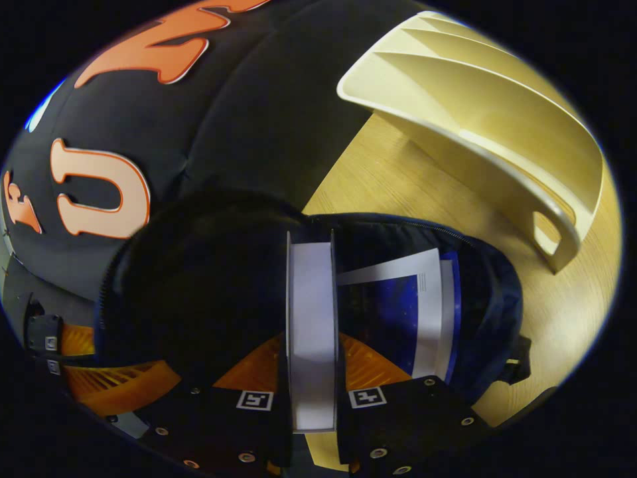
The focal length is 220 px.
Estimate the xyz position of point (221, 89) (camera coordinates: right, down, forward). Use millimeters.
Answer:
(-143, -268, 227)

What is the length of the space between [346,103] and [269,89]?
18.3 cm

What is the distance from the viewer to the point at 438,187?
0.249 metres

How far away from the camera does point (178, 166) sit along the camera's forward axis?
0.963 feet

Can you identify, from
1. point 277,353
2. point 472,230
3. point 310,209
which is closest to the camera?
point 277,353

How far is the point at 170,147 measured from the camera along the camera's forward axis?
0.261 meters

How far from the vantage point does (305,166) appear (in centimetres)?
39.4

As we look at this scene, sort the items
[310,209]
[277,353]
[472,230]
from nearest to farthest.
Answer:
[277,353], [472,230], [310,209]

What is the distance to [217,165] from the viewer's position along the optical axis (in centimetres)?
31.8

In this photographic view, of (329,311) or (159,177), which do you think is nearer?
(329,311)

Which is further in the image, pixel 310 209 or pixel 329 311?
pixel 310 209

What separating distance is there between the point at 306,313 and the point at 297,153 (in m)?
0.344

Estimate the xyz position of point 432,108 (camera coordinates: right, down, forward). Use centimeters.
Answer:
(14.6, -18.4, 18.8)

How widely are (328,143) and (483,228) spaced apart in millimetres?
334

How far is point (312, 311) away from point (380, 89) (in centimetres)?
24.2

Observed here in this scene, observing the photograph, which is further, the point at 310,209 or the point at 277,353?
the point at 310,209

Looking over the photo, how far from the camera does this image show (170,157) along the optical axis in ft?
0.897

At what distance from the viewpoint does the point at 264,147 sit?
332mm

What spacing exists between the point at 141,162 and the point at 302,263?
0.361 m

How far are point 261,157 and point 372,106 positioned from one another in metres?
0.258

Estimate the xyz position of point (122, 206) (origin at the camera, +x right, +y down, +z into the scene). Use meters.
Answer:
(-0.390, -0.080, 0.285)

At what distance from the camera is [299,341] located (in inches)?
4.24

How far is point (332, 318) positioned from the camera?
11.7 centimetres
